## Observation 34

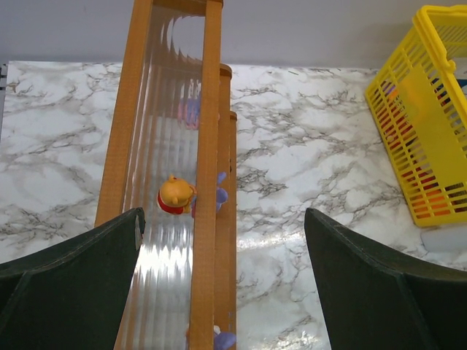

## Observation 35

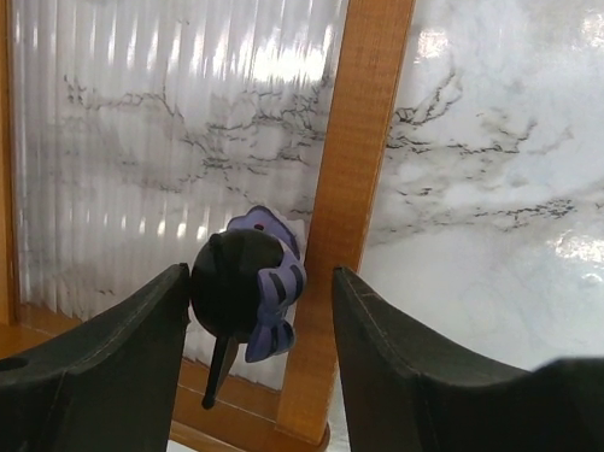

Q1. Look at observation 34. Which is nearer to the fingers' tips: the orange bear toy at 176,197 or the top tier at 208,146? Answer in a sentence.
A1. The closer one is the orange bear toy.

